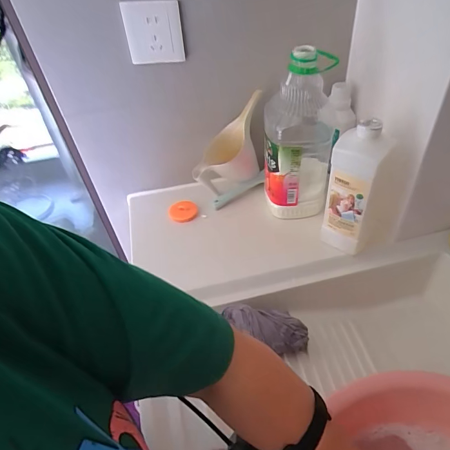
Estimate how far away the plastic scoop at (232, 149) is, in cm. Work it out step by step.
Edge pixels: (262, 94), (192, 174)
Real span ~ 21.4 cm
Span in the image = sqrt((262 - 192)**2 + (174 - 94)**2) = 106 px
Focal length ~ 360 px
Distance = focal length * real span / span in the image = 360 * 21.4 / 106 = 72.7 cm
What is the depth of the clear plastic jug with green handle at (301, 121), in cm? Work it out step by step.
Edge pixels: (303, 44), (298, 218)
Real span ~ 31.7 cm
Span in the image = sqrt((303 - 298)**2 + (218 - 44)**2) = 174 px
Distance = focal length * real span / span in the image = 360 * 31.7 / 174 = 65.6 cm
